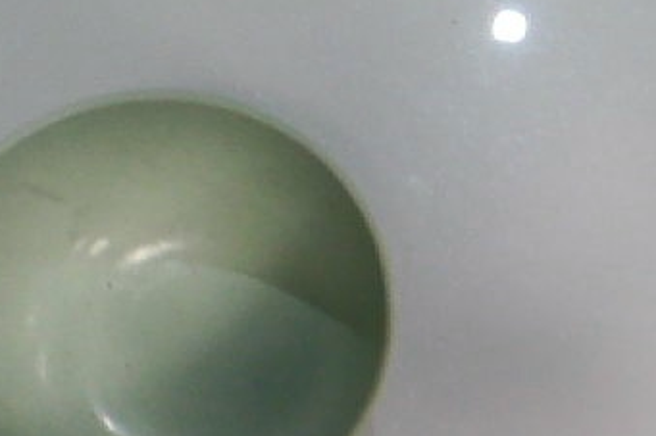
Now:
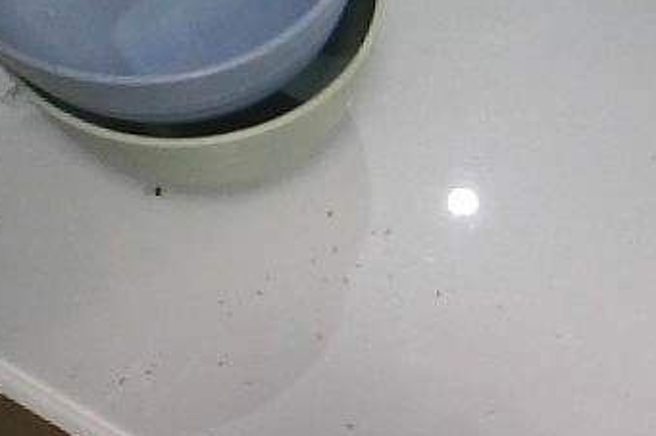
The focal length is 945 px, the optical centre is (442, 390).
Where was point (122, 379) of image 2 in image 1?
out of view
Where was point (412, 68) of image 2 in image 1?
[426, 320]
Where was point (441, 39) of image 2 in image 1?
[462, 278]
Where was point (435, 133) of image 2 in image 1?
[451, 412]
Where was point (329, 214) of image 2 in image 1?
out of view
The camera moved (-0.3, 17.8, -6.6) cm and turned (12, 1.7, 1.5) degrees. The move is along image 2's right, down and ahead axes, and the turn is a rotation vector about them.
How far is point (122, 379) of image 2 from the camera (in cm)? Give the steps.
Same point in image 1: out of view, so can't triangulate
Estimated depth ≈ 33.1 cm
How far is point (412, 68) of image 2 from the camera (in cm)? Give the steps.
Same point in image 1: (426, 320)
Lens distortion: small
Corrected for the turn = (426, 320) rotated by (-12, -1.7, -1.5) degrees = (398, 520)
Shift in y = 520 - 68 = 452 px
Pixels from centre = 520 - 390 = 130 px
Depth = (focal length × move down - pixels from centre × move ahead) / shift = (945 × 17.8 - 130 × (-6.6)) / 452 = (16821 - (-858)) / 452 = 17679 / 452 = 39.1 cm
